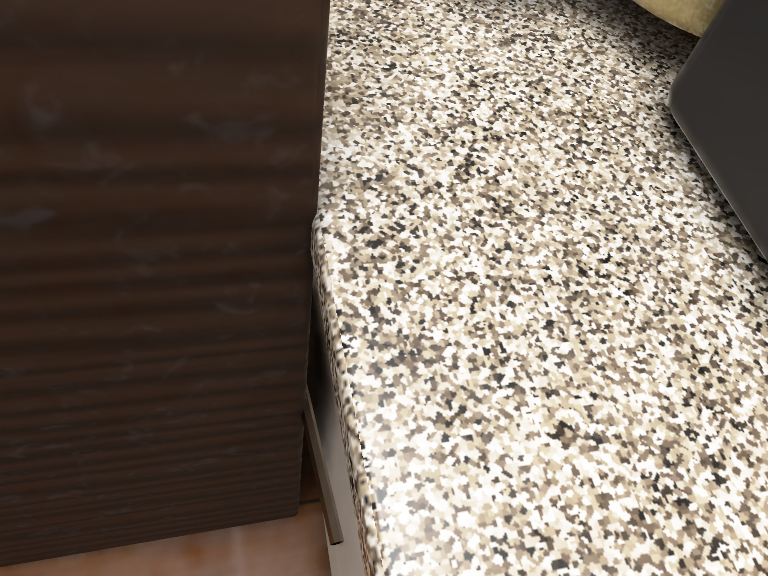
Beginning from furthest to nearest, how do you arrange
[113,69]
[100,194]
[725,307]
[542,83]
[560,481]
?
[542,83] > [725,307] > [100,194] > [560,481] > [113,69]

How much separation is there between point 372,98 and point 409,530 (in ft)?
1.168

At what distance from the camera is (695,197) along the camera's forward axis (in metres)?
0.515

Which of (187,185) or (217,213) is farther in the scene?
(217,213)

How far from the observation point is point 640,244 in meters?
0.477

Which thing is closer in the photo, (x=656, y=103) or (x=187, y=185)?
(x=187, y=185)

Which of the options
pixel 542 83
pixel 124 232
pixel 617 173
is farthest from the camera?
pixel 542 83

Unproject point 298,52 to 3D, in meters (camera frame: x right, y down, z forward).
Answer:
(-0.046, -0.127, 0.332)

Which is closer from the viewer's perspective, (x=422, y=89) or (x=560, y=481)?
(x=560, y=481)

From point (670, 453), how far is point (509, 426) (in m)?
0.103

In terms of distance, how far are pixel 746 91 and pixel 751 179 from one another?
6.6 centimetres

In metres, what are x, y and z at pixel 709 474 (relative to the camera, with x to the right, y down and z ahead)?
(0.200, 0.115, 0.378)

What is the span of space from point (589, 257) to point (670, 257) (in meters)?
0.067

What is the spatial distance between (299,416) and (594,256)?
1.446 ft

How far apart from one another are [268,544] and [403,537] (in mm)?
923

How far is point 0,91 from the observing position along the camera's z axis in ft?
1.038

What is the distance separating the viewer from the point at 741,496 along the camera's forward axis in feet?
1.223

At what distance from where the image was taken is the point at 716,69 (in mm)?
492

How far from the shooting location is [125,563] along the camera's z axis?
3.637 ft

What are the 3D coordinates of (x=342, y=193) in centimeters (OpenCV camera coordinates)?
(-3.2, -7.2, 46.6)

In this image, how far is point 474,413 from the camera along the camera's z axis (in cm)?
38.0

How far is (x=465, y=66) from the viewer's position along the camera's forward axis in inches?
22.59

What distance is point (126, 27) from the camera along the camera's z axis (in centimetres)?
30.1
